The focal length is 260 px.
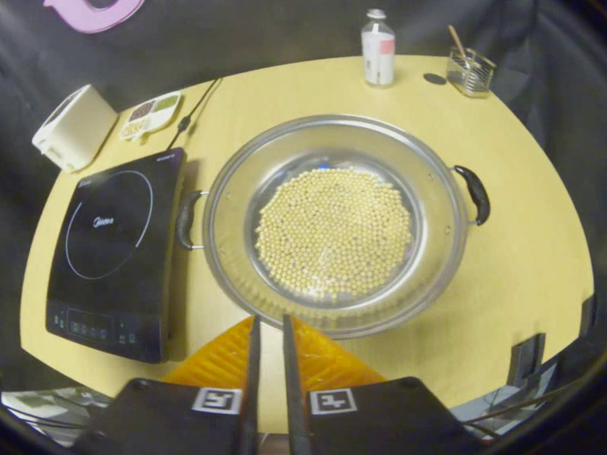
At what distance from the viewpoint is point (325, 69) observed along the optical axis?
487 millimetres

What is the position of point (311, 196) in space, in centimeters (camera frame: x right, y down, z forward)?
(1.1, -4.7, 34.1)

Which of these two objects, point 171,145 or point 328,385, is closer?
point 328,385

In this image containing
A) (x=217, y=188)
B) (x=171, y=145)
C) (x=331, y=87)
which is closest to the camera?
(x=217, y=188)

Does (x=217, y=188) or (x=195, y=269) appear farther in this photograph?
(x=195, y=269)

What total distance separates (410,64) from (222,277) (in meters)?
0.644

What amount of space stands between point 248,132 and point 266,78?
0.710 ft

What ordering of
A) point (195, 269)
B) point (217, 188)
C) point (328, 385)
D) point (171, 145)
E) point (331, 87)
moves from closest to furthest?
point (328, 385) < point (217, 188) < point (195, 269) < point (171, 145) < point (331, 87)

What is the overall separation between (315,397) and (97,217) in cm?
42.3

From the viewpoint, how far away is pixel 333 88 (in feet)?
1.468

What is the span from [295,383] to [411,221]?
0.890ft

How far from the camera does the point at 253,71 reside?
0.526 metres

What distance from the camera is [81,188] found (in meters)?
0.353

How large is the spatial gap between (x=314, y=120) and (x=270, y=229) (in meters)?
0.172

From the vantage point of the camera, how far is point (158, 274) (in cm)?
27.3

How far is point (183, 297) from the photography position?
0.310m

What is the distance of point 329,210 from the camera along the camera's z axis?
330 mm

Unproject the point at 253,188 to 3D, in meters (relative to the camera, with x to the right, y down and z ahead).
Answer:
(-0.066, -0.058, 0.330)

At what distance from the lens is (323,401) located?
2.57 inches

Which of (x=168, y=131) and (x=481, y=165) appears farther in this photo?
(x=168, y=131)

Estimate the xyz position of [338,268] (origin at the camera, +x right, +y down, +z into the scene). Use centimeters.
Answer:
(4.2, 5.5, 29.7)

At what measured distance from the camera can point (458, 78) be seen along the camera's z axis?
377 mm

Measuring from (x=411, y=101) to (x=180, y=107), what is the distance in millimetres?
518
